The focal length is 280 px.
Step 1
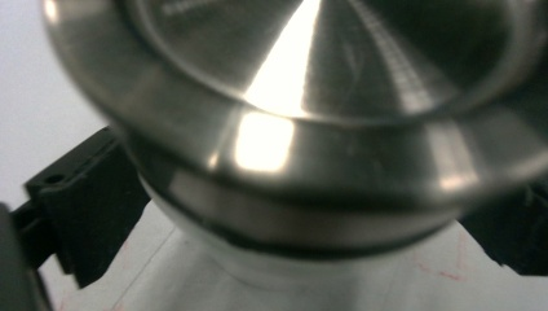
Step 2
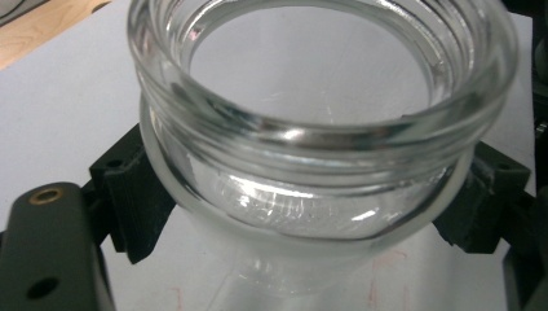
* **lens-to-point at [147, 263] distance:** 19 cm
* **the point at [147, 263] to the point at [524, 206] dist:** 20 cm
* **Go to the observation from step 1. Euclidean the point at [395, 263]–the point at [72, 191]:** 12 cm
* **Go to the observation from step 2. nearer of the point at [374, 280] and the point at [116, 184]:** the point at [116, 184]
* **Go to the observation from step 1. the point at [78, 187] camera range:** 6 cm
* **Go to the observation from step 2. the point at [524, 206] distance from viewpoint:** 7 cm
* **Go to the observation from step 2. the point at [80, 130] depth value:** 25 cm
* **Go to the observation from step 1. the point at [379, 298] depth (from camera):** 11 cm
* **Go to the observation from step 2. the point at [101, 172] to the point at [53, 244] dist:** 2 cm
